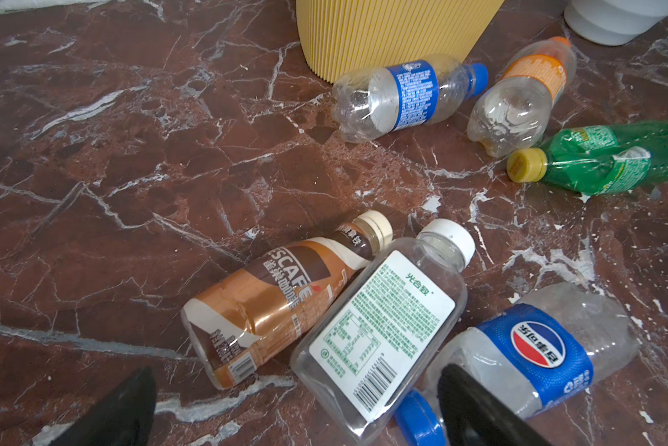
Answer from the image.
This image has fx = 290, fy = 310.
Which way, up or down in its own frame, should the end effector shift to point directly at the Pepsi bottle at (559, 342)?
Down
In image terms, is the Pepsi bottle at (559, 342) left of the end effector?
Nope
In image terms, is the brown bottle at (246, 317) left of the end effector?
Yep
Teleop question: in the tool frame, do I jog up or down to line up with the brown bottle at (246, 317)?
Down
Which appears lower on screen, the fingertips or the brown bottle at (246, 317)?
The fingertips
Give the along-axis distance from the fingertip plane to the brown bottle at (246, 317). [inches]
About 2.6in
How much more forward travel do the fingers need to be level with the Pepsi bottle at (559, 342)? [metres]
About 0.060m
